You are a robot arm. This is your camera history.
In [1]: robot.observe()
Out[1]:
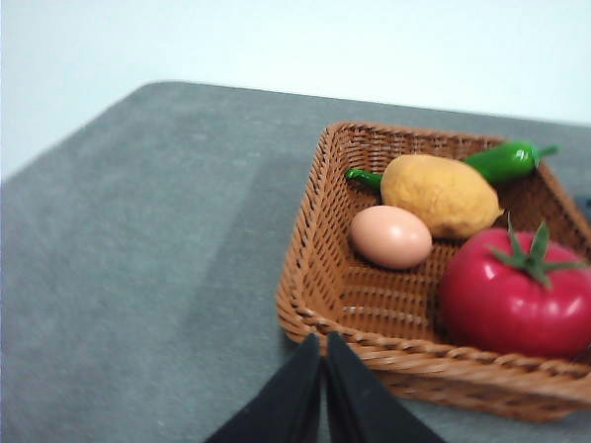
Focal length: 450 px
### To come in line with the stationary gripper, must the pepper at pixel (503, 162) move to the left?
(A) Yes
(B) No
A

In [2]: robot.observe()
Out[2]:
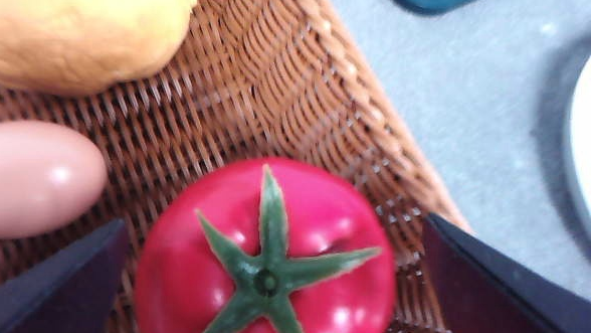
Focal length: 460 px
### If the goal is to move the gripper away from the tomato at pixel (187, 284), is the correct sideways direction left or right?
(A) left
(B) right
B

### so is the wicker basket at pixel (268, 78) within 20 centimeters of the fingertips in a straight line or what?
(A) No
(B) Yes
B

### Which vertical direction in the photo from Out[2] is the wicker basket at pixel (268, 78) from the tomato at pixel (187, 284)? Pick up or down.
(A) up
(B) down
A

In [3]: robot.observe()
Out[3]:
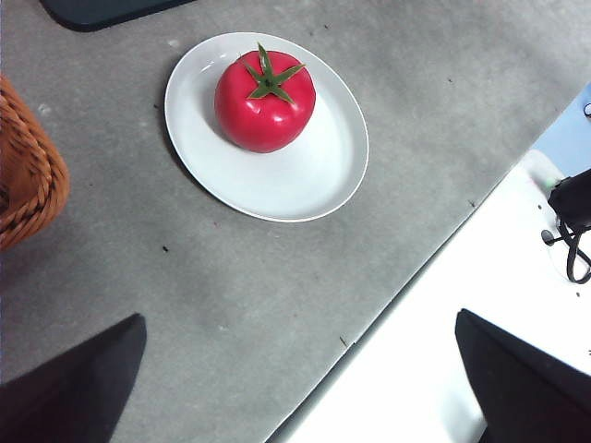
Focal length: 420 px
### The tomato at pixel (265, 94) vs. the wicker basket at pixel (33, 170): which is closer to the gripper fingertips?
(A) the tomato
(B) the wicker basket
B

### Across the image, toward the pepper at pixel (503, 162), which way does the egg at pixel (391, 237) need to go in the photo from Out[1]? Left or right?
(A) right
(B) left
A

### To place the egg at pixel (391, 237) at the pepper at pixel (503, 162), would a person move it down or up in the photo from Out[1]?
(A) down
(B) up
B

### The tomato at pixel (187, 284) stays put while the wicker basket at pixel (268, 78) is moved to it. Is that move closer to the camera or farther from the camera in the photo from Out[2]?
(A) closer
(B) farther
A

